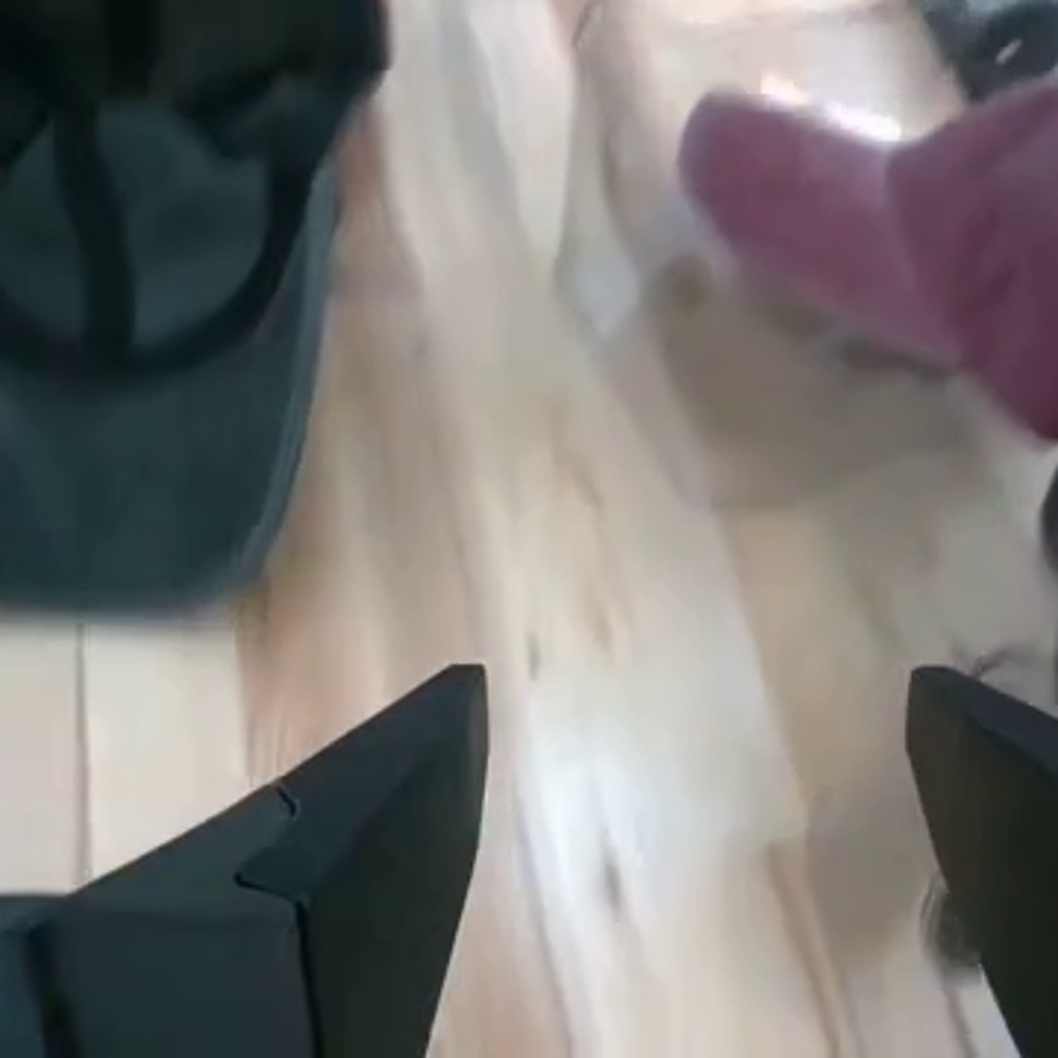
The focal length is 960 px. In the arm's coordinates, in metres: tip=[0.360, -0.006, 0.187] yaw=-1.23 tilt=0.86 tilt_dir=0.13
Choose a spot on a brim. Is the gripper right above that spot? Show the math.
Brim: at (33, 489)
Spot straight below the gripper: (480, 894)
Gap right in the picture ≈ -0.148 m
Gap up in the picture ≈ 0.110 m
Picture right, in the arm's axes = (cos(yaw), sin(yaw)) = (cos(-1.23), sin(-1.23)) = (0.334, -0.942)
Picture up, in the arm's axes = (-sin(yaw), cos(yaw)) = (0.942, 0.334)
Move = gap right * picture right + gap up * picture up = -0.148 * (0.334, -0.942) + 0.110 * (0.942, 0.334) = (0.054, 0.176) m
Goal = tip + move = (0.360, -0.006) + (0.054, 0.176) = (0.414, 0.170) m
Length of the move = sqrt(0.054^2 + 0.176^2) = 0.184 m
Lined up (within 0.02 m)? 0.184 >= 0.02, so no
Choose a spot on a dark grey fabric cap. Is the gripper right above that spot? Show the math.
Dark grey fabric cap: at (48, 207)
Spot straight below the gripper: (480, 894)
Gap right in the picture ≈ -0.167 m
Gap up in the picture ≈ 0.213 m
Picture right, in the arm's axes = (cos(yaw), sin(yaw)) = (cos(-1.23), sin(-1.23)) = (0.334, -0.942)
Picture up, in the arm's axes = (-sin(yaw), cos(yaw)) = (0.942, 0.334)
Move = gap right * picture right + gap up * picture up = -0.167 * (0.334, -0.942) + 0.213 * (0.942, 0.334) = (0.145, 0.228) m
Goal = tip + move = (0.360, -0.006) + (0.145, 0.228) = (0.505, 0.222) m
Length of the move = sqrt(0.145^2 + 0.228^2) = 0.270 m
Lined up (within 0.02 m)? 0.270 >= 0.02, so no
